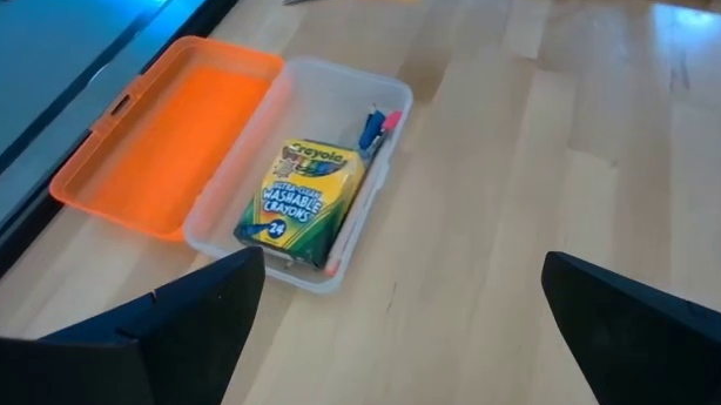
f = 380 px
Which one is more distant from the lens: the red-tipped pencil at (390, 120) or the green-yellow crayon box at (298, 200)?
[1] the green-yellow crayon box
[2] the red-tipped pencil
[2]
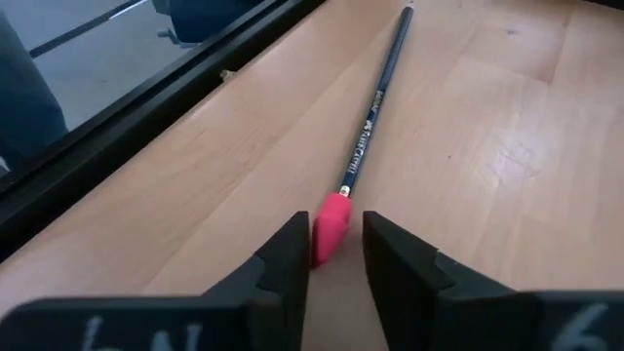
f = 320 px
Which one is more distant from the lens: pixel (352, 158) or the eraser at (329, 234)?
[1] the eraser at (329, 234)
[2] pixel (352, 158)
[2]
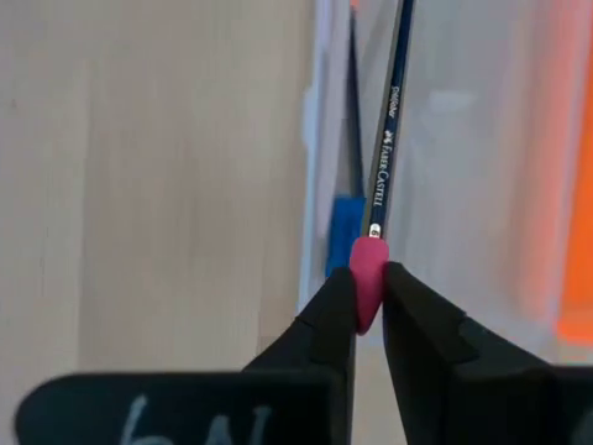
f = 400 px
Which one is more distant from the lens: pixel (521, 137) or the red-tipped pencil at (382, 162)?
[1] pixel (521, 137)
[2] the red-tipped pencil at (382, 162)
[1]
